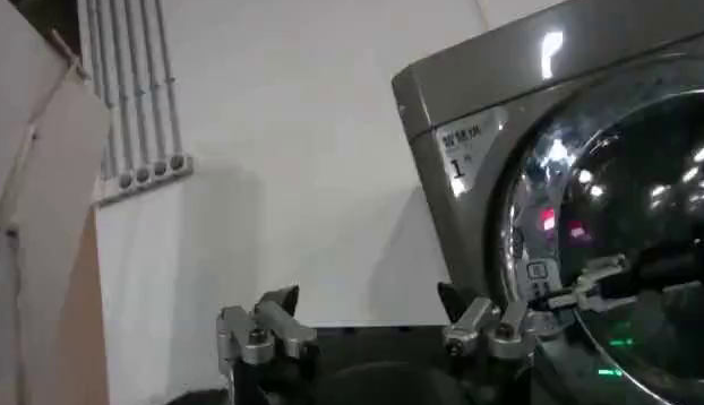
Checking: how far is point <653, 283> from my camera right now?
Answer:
Roughly 38.8 cm.
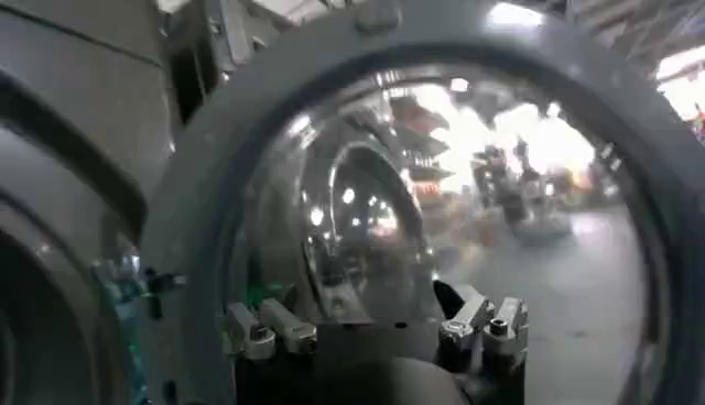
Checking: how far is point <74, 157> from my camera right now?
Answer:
Roughly 33.0 cm.
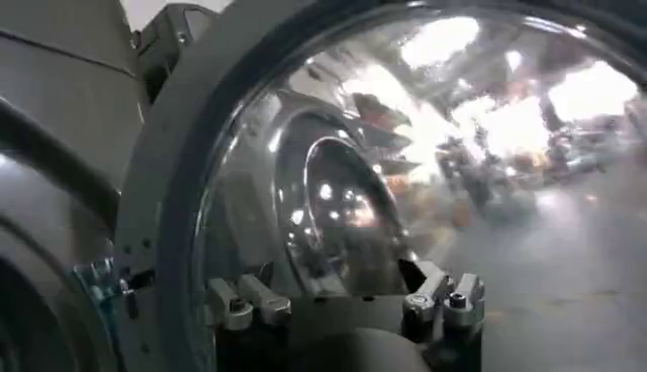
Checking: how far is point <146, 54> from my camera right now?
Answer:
Roughly 53.7 cm.
